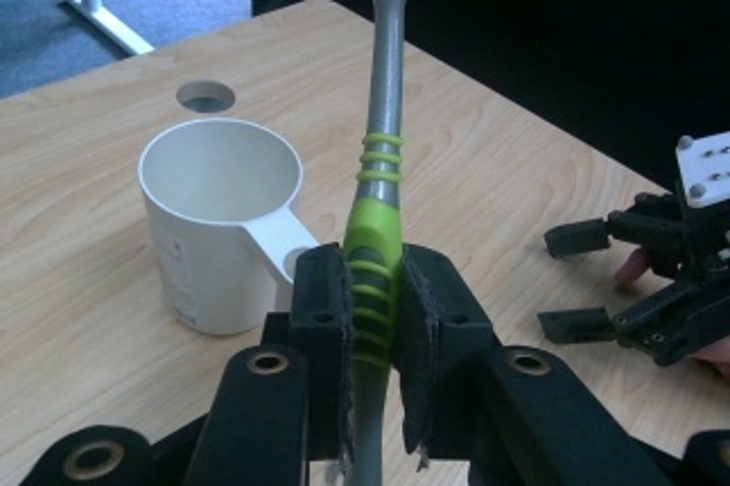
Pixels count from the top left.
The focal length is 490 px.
Question: Please tell me how long the white cup @ <222, 168> is. (in cm) Digits only.
Answer: 11

Question: Camera-to-white cup @ <222, 168> range? (in cm) Digits only.
Answer: 27

